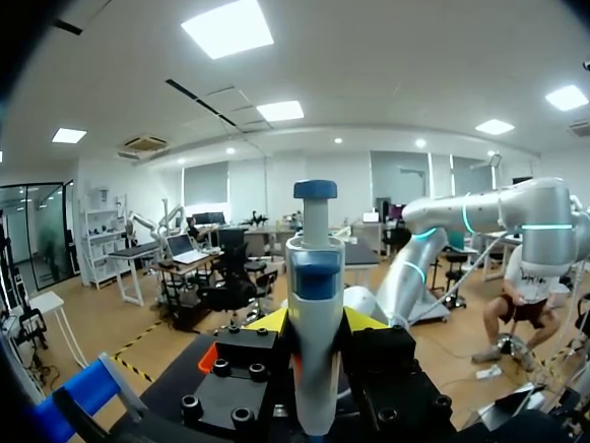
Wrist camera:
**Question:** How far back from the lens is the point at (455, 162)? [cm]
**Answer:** 452.4

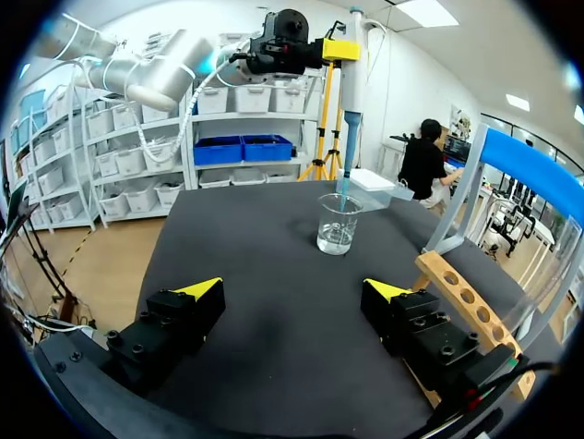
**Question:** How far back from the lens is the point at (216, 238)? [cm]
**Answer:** 32.2

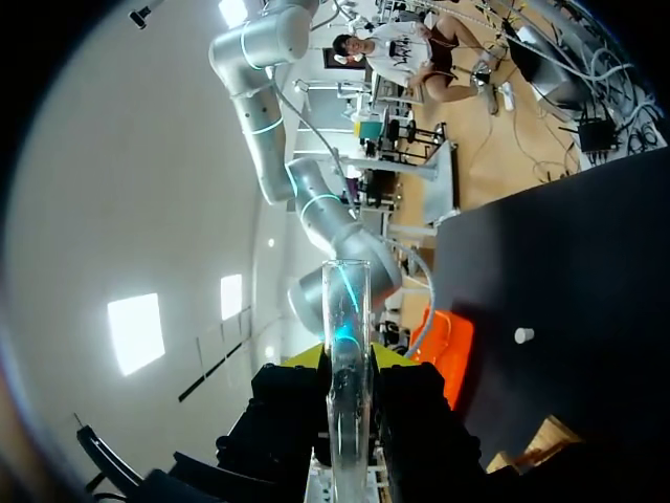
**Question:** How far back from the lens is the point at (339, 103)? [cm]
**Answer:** 467.5

